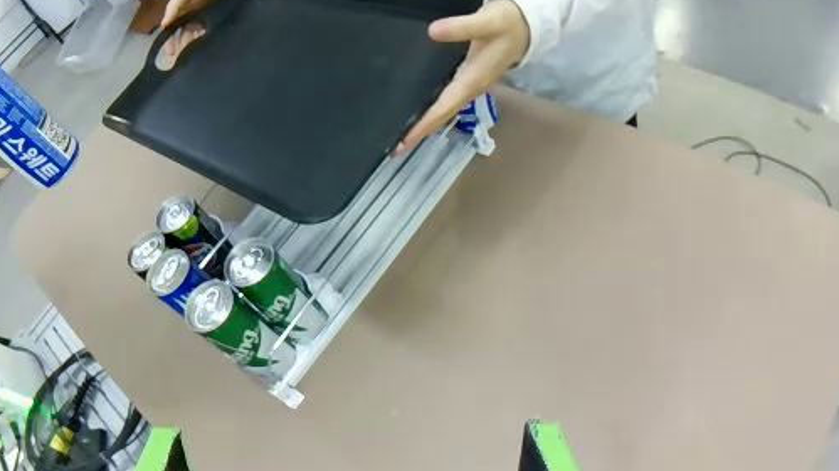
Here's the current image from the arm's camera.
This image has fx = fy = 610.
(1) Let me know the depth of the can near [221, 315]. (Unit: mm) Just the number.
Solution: 527
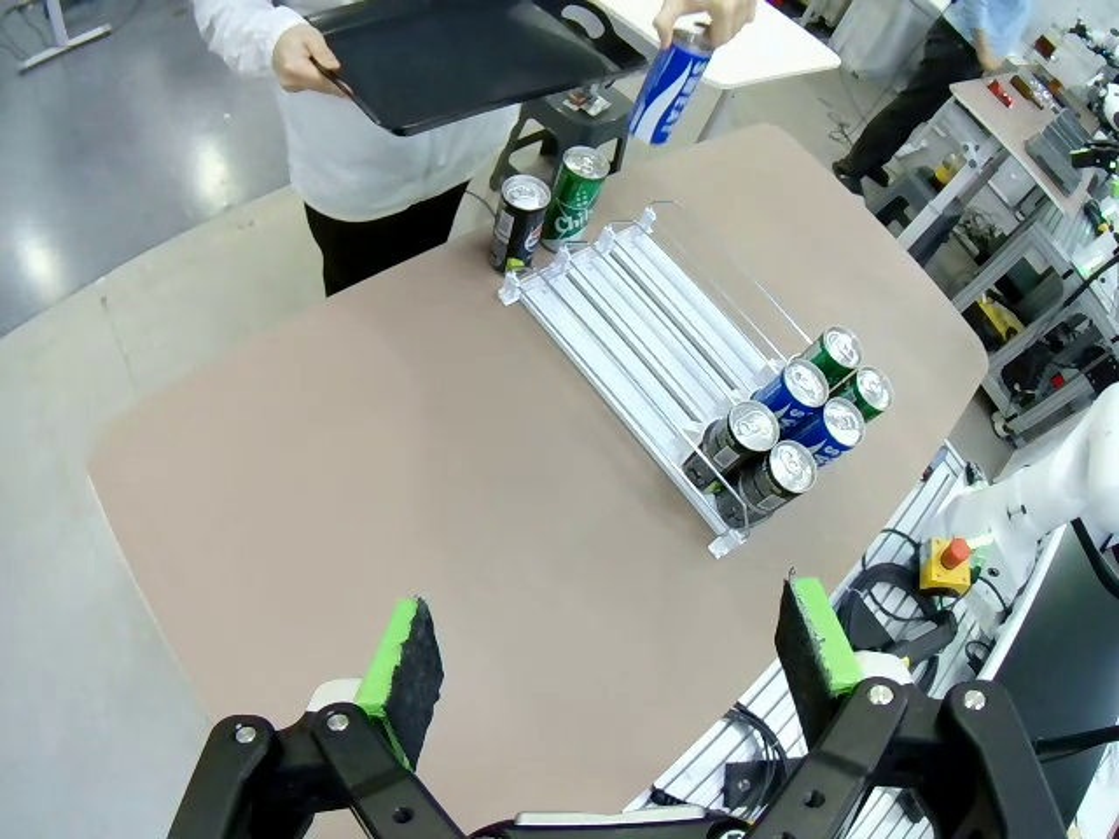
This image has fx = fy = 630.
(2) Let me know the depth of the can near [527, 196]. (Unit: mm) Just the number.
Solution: 634
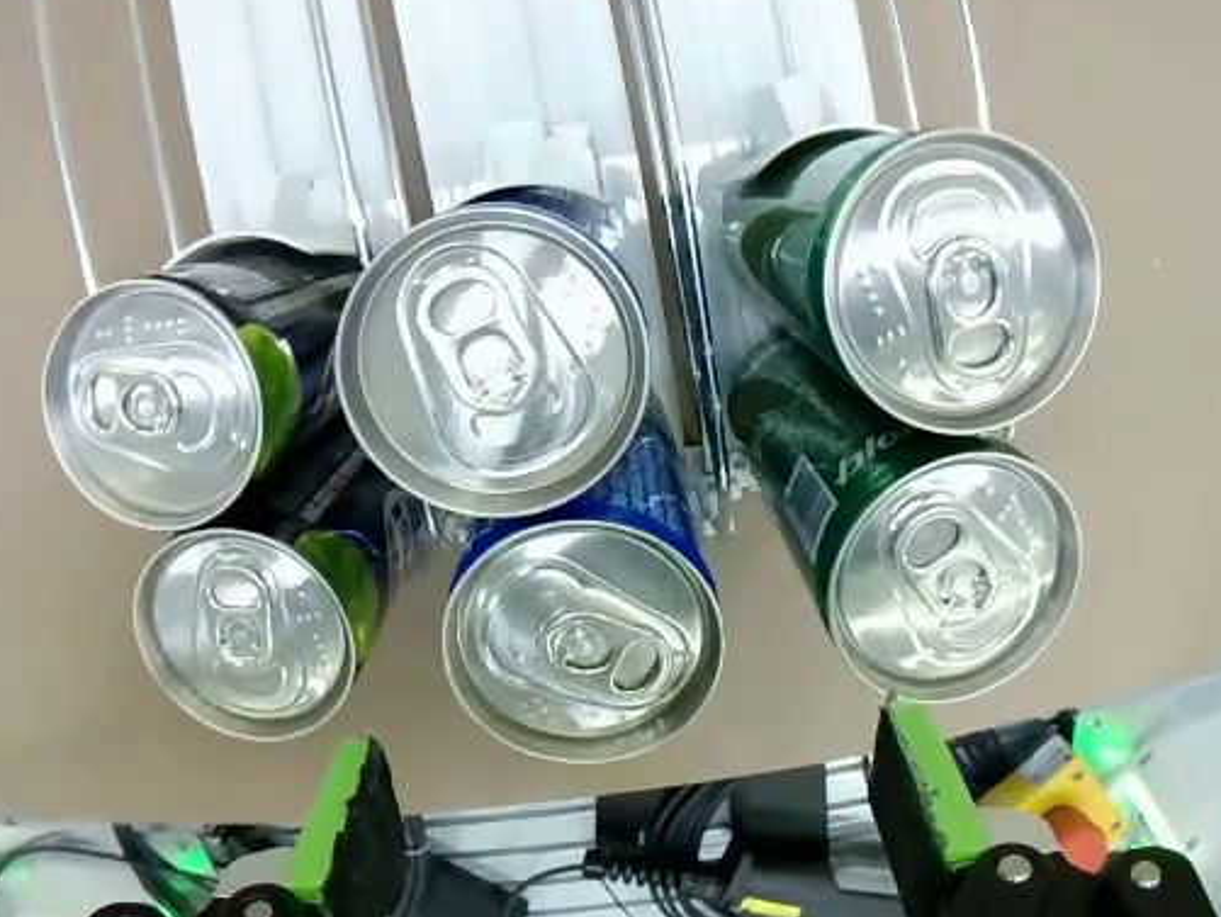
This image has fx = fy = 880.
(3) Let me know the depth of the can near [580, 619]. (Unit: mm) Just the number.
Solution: 155
